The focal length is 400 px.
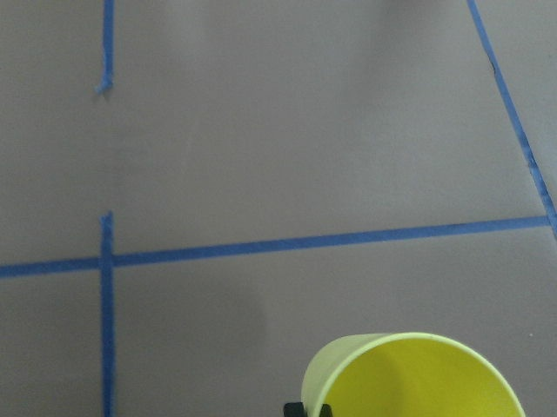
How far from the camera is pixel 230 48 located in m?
0.357

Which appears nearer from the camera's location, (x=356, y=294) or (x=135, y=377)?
(x=135, y=377)

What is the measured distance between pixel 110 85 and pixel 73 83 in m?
0.029

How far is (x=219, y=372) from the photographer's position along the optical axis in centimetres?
27.4

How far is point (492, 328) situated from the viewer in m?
0.308

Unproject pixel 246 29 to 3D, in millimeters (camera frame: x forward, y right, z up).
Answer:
(365, -29, 163)

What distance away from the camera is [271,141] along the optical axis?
1.096 feet

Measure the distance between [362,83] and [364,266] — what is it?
6.58 inches

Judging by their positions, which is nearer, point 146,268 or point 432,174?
point 146,268

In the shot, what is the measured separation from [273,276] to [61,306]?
146mm

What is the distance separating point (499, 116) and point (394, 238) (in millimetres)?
164

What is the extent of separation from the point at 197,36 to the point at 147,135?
105mm

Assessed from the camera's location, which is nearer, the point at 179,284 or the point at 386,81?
the point at 179,284

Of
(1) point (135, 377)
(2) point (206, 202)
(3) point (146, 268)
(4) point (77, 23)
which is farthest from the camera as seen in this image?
(4) point (77, 23)

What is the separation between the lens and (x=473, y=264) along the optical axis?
0.322m

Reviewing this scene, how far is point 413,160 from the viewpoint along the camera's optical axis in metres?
0.346

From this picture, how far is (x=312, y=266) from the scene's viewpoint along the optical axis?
304mm

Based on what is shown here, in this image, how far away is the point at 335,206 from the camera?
0.322m

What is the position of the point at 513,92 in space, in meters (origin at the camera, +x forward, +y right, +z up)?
(0.384, 0.224, 0.112)

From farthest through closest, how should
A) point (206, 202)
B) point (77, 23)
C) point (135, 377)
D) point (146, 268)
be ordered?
point (77, 23) > point (206, 202) > point (146, 268) > point (135, 377)

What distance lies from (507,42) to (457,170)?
0.164 metres

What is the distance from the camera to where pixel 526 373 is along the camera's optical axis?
30.1 centimetres

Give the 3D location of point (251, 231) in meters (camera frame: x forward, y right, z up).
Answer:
(0.307, -0.020, -0.016)
